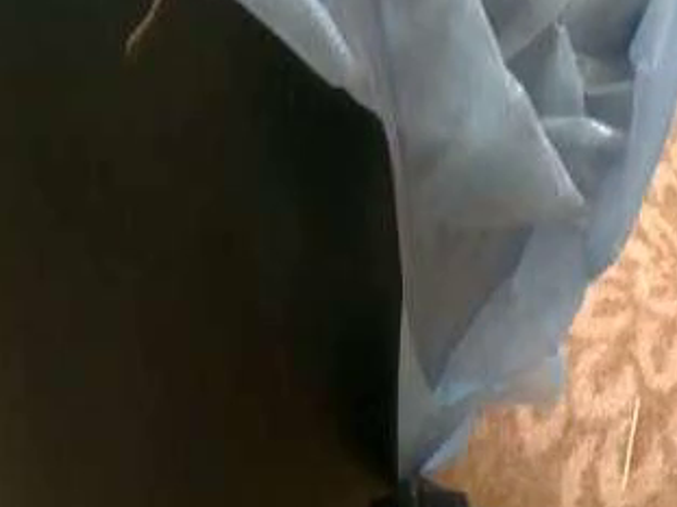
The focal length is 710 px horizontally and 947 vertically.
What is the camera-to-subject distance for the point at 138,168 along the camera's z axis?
0.139 m

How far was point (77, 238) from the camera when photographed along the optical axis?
0.149m

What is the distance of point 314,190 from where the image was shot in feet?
0.458

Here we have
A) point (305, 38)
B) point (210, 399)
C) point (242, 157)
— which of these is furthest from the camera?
point (210, 399)

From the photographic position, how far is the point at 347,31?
116 millimetres

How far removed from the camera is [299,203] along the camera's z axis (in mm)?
140

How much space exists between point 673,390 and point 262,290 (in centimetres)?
39.1

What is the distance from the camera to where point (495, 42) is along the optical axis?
0.404 feet

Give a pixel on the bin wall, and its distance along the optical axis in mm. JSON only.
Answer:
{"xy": [101, 353], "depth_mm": 165}

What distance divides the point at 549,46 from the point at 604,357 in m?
0.359

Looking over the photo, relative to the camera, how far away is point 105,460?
0.184 metres

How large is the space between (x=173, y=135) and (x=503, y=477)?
0.986 ft

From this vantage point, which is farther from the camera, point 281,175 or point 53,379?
point 53,379

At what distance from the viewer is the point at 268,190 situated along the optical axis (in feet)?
0.455

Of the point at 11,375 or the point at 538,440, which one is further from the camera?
the point at 538,440

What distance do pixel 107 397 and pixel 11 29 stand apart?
7.1 cm

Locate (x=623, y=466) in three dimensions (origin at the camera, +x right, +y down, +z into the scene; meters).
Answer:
(0.169, 0.095, 0.411)

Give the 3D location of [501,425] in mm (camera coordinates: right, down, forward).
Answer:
(95, 75, 406)
